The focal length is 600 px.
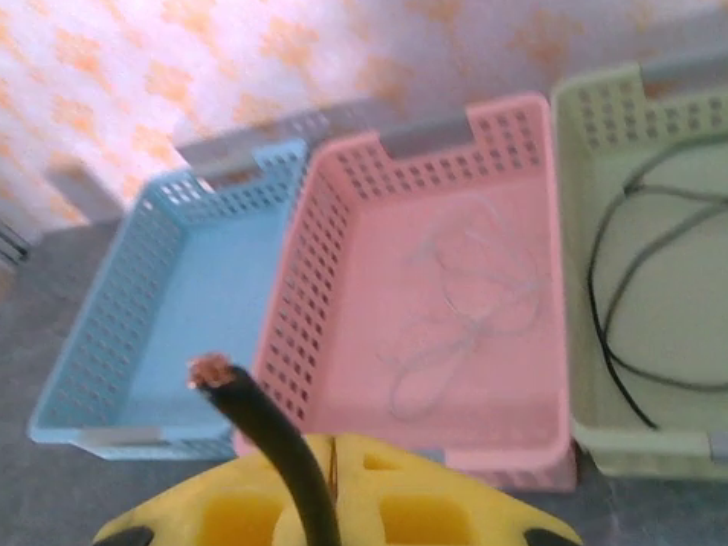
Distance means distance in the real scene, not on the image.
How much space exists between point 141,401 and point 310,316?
200mm

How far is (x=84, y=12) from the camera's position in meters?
0.53

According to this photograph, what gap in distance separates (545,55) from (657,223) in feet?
0.55

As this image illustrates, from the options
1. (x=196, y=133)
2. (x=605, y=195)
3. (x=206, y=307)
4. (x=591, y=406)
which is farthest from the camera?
(x=196, y=133)

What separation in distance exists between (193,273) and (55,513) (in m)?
0.26

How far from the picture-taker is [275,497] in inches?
2.85

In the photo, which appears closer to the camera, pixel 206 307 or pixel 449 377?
pixel 449 377

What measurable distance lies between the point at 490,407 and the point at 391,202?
0.23 metres

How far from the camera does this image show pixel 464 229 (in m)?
0.52

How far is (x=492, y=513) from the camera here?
0.07 meters

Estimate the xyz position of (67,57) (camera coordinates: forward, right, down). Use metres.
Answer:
(0.580, -0.302, -0.220)

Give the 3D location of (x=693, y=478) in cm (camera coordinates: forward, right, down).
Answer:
(35.1, 18.6, 11.6)

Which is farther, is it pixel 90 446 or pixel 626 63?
pixel 626 63

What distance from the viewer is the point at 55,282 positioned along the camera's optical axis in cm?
75.1

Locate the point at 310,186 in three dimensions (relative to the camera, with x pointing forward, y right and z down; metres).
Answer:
(0.524, -0.048, -0.077)

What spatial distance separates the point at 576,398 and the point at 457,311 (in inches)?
6.05

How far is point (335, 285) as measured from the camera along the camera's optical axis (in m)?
0.53

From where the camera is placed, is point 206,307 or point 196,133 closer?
point 206,307

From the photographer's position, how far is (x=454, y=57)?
1.695 ft

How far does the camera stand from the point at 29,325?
0.72 metres

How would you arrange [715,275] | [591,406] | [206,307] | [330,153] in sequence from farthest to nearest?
[206,307]
[330,153]
[715,275]
[591,406]

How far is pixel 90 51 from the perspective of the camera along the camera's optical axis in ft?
1.86

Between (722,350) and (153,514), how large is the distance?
40.2cm
